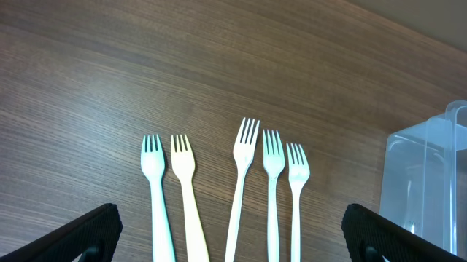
Question: For alignment with the container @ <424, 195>, what lateral step should the arm take? Roughly is fine. Reply in plain English.
Answer: About 212 mm to the right.

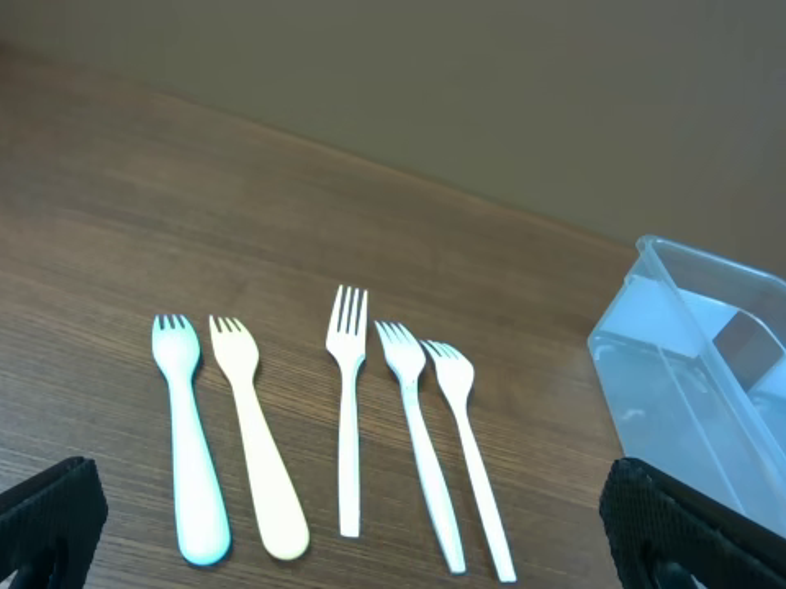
Question: For alignment with the white fork @ <452, 365>, what lateral step should the arm take? Roughly is fine. Reply in plain English.
Answer: About 63 mm to the right.

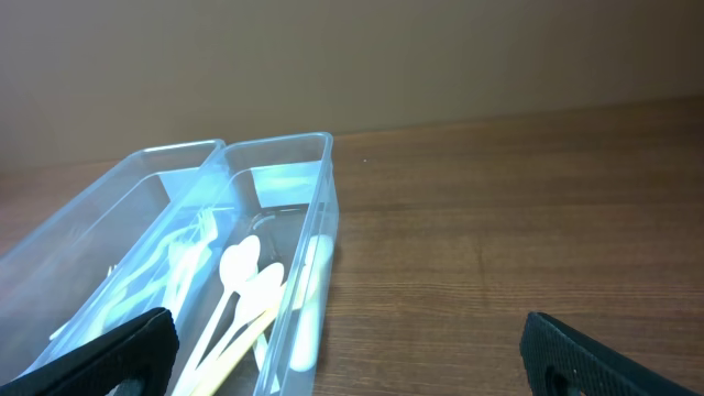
Question: For alignment with the white spoon @ <238, 268>, what lateral step should the arm take? Roughly is fine. Reply in plain English.
Answer: About 109 mm to the left.

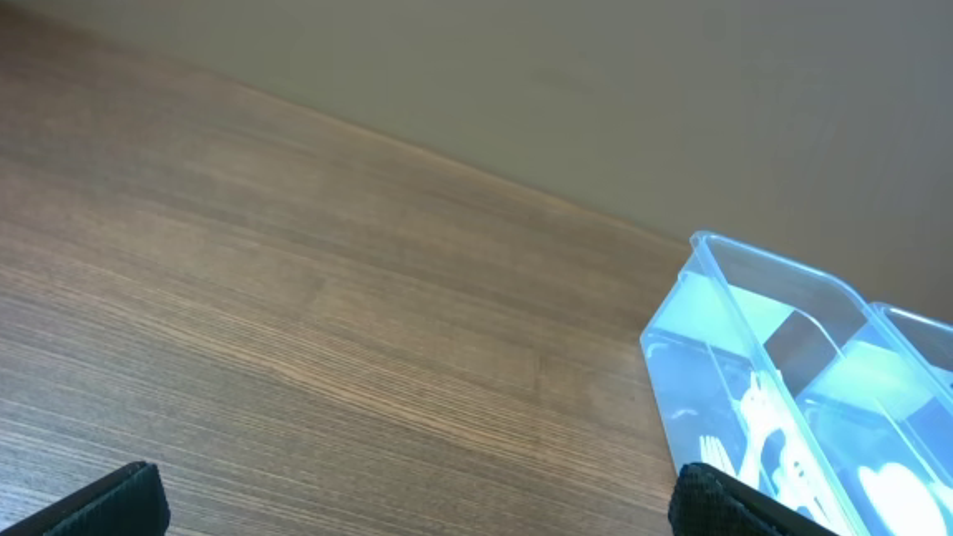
Question: For alignment with the white spoon @ <907, 506>, what lateral step should the arm take? Roughly is fine. Reply in plain English.
Answer: About 315 mm to the right.

